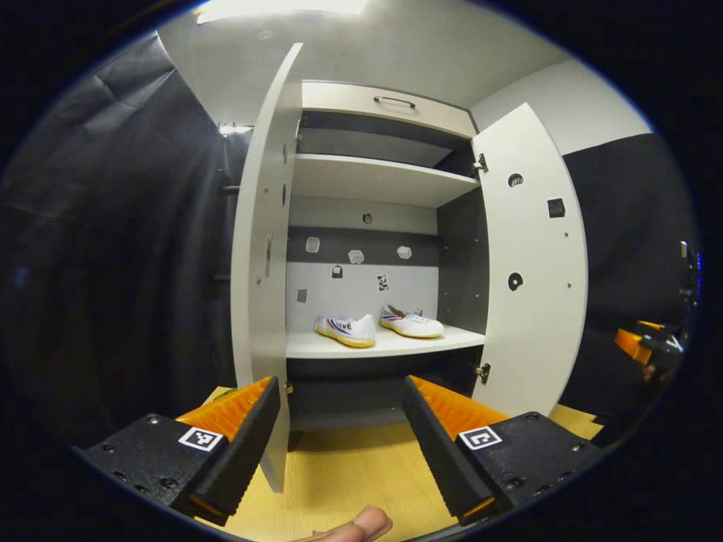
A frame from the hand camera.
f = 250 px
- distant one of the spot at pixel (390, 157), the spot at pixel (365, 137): The spot at pixel (390, 157).
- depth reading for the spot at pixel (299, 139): 450 mm.
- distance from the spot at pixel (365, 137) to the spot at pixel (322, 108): 176 mm.
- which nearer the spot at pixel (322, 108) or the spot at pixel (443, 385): The spot at pixel (322, 108).
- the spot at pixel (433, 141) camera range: 607 mm.
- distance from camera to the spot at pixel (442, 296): 726 mm.
